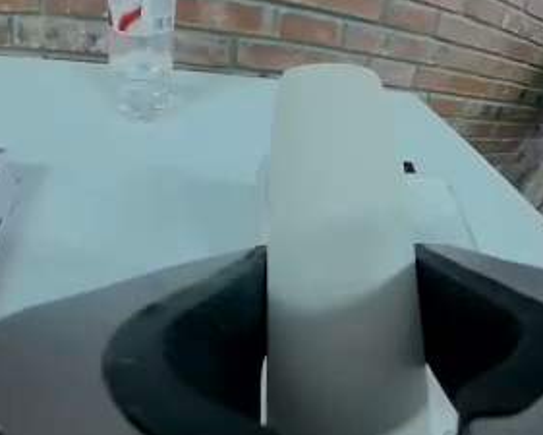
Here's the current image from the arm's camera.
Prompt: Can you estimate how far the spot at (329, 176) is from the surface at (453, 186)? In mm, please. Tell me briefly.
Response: 325 mm or so.

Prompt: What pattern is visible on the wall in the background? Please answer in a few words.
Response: Rows of reddish bricks

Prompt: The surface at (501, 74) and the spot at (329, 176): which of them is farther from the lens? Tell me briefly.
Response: The surface at (501, 74), by depth.

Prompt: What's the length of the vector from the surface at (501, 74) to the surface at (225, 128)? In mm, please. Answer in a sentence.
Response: That's roughly 674 mm.

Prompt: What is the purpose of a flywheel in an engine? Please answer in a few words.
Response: Storing rotational energy

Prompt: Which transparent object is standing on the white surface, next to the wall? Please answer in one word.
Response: Bottle

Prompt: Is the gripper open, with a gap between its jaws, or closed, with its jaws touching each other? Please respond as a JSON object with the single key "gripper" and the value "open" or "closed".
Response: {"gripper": "open"}

